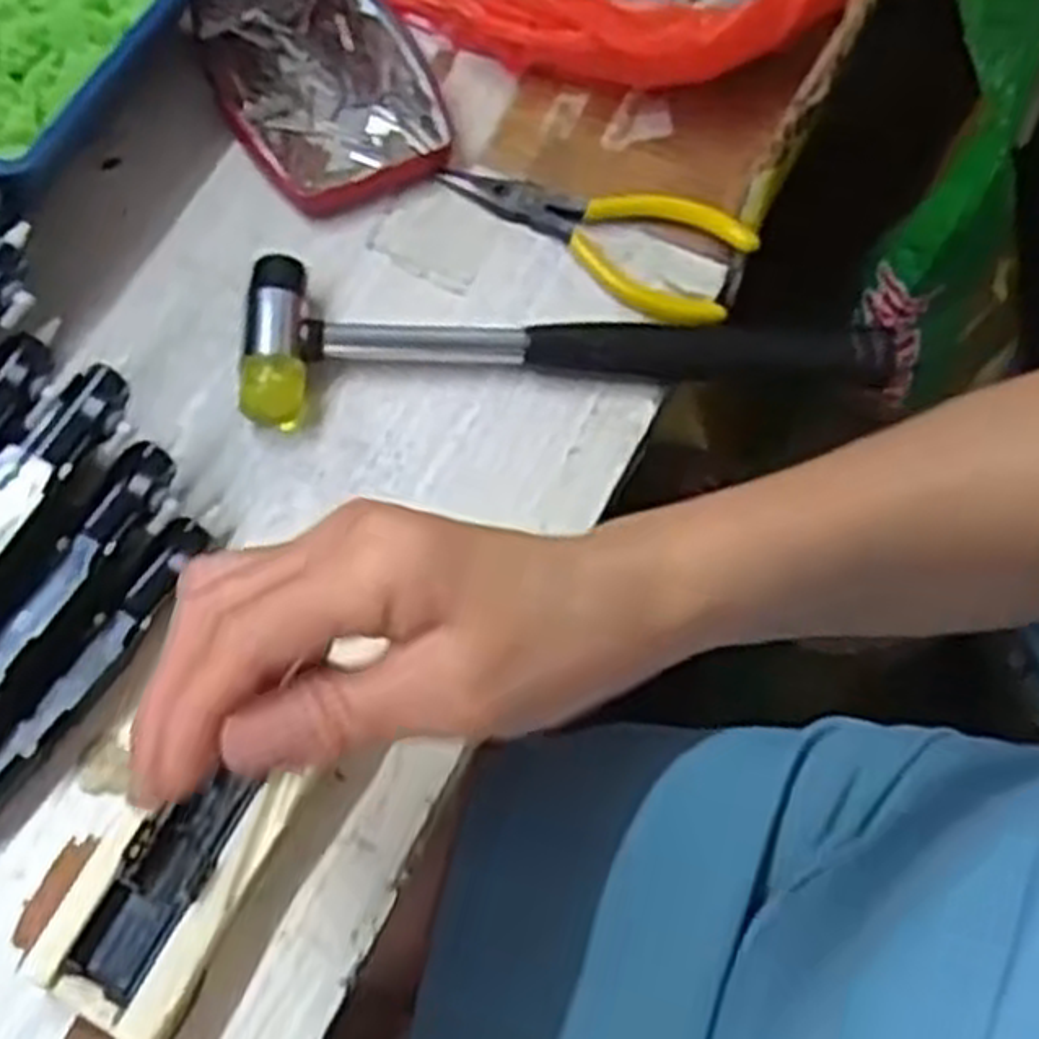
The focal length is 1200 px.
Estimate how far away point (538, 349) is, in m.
0.428
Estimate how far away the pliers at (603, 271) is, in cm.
46.5
